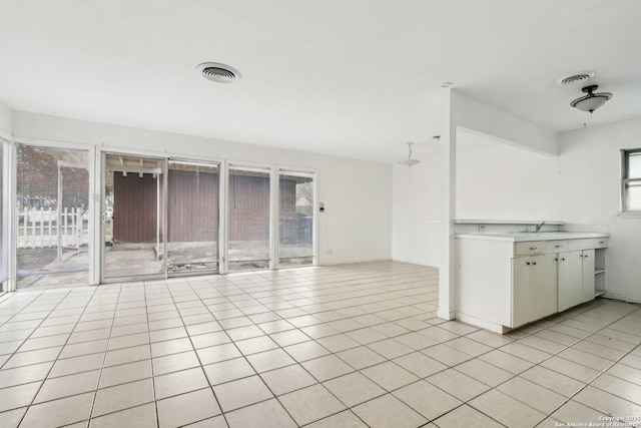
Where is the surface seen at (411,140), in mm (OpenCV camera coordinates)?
(1683, -1357, 5535)

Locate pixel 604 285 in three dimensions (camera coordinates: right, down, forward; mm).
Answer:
(4148, 1039, 4355)

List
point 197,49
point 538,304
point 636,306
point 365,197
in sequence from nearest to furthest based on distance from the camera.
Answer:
point 197,49, point 538,304, point 636,306, point 365,197

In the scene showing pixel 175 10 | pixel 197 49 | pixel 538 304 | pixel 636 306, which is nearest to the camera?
pixel 175 10

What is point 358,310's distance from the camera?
3.65 m

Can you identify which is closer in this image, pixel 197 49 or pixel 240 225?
pixel 197 49

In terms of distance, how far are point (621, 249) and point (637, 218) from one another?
1.53ft

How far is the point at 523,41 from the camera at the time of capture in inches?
95.7

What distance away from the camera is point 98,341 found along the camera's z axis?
2.69m

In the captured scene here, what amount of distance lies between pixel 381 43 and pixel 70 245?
528 centimetres

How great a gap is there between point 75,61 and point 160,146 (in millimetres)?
2437

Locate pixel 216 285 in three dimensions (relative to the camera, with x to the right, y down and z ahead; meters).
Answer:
(-1.70, 1.17, 4.90)

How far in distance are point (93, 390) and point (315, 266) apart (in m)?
5.02

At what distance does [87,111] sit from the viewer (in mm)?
4215

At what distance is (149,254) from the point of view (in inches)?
210

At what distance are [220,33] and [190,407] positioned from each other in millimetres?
2667

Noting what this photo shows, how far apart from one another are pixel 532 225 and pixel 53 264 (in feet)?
24.0

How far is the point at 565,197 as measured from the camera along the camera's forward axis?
4738 mm

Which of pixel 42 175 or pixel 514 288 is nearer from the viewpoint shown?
pixel 514 288

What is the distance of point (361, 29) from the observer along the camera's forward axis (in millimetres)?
2316

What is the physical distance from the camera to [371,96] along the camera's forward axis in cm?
359

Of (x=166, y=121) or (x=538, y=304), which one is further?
(x=166, y=121)

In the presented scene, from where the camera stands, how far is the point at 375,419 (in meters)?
1.69
